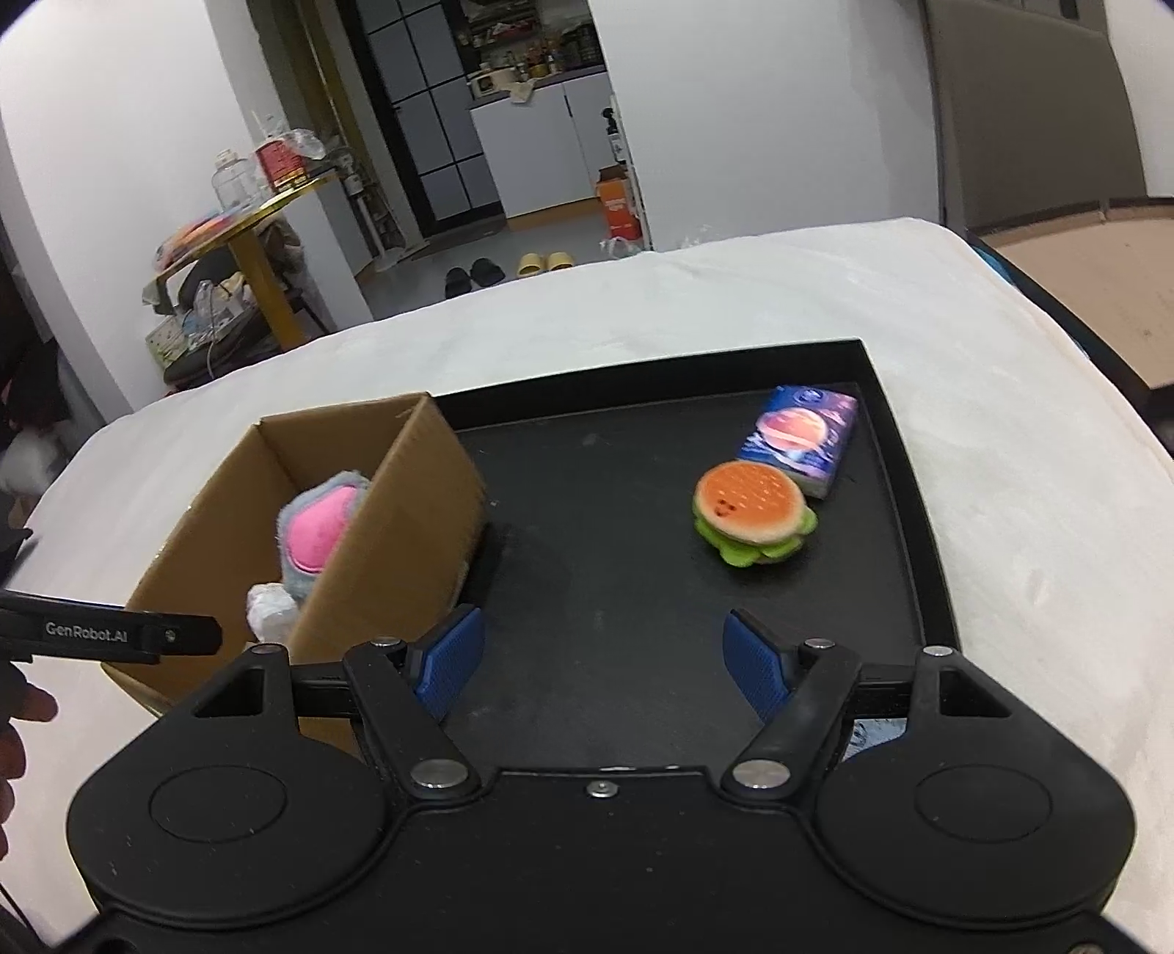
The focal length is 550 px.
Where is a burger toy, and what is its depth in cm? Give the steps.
Position in the image: (752, 511)
Edge pixels: (714, 545), (789, 477)
Size in pixels = √((789 - 714)² + (545 - 477)²) = 101 px
Actual size ≈ 4.6 cm
Distance from the camera = focal length · actual size / size in pixels = 550 · 4.6 / 101 = 25.0 cm
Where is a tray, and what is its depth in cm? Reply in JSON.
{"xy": [596, 584], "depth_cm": 25.7}
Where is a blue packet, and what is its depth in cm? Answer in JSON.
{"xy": [805, 425], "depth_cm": 26.5}
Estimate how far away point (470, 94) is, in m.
2.078
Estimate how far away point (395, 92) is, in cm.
226.4
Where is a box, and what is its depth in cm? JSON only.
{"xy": [393, 574], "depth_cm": 20.7}
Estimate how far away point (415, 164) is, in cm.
257.2
